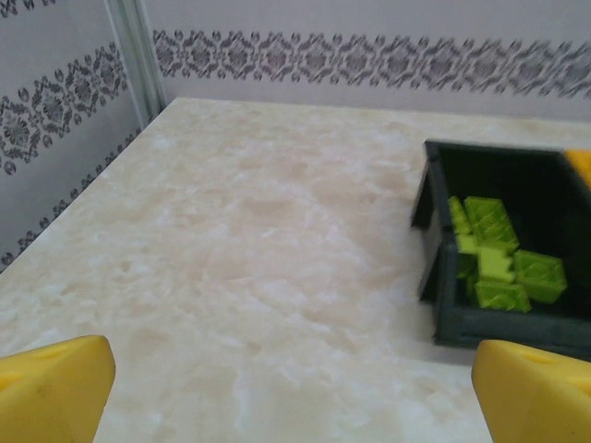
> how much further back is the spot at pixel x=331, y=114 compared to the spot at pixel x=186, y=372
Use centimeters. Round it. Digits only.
30
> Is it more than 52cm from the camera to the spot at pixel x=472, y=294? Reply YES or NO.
NO
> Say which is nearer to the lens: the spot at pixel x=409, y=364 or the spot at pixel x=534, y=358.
spot at pixel x=534, y=358
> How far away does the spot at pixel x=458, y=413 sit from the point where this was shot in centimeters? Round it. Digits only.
23
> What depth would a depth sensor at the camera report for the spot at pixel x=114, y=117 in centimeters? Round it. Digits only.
54
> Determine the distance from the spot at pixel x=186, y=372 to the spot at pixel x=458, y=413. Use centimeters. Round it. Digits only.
18
